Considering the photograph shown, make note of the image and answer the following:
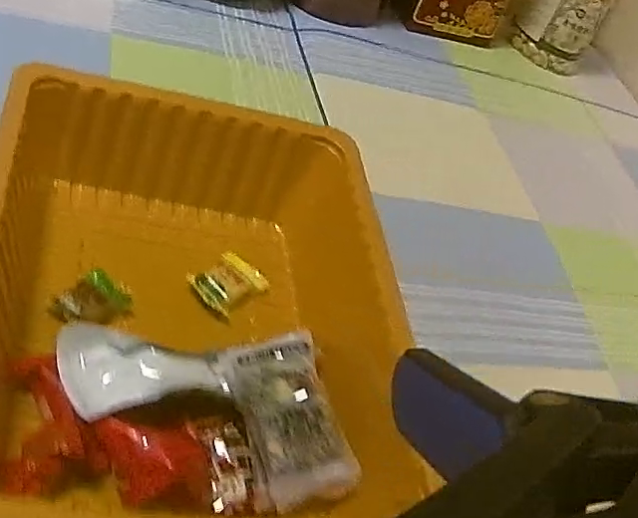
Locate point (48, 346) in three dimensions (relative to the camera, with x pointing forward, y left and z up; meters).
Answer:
(0.352, 0.133, -0.045)

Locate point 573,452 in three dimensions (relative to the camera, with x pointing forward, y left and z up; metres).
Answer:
(0.089, -0.033, -0.025)

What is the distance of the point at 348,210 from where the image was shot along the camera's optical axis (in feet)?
1.42

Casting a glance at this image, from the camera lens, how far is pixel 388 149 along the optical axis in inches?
23.34

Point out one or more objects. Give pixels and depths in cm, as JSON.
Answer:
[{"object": "orange tray", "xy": [152, 122], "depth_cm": 42.3}, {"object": "checked table", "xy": [519, 181], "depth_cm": 63.2}]

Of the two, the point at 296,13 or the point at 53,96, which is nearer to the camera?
the point at 53,96

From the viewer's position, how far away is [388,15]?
761mm

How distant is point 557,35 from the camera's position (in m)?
0.79

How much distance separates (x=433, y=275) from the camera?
0.51 metres

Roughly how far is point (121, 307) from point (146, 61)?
249 millimetres

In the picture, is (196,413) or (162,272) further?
(162,272)

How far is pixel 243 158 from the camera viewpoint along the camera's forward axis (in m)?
0.45

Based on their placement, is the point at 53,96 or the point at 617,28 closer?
the point at 53,96

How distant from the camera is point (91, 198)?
43.1 centimetres

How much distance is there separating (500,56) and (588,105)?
0.387ft

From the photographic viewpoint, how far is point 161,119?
424mm

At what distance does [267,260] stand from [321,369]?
8.7 centimetres

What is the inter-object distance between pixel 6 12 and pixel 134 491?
409mm
